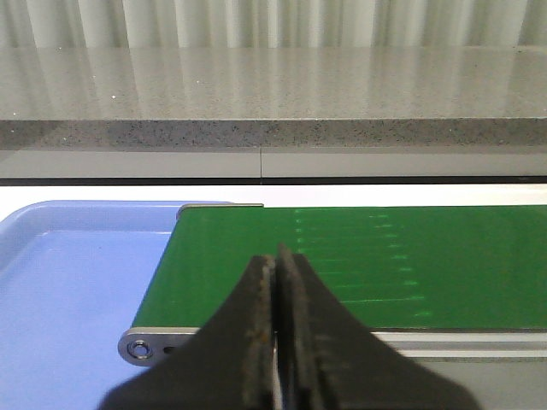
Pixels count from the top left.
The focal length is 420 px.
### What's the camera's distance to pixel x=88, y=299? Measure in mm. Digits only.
374

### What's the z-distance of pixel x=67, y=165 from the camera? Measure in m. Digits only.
0.574

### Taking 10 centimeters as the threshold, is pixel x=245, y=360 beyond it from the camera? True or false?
False

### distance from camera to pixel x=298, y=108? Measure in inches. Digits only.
22.7

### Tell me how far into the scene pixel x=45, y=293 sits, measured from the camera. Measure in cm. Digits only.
38.3

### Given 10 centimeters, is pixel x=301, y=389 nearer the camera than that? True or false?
True

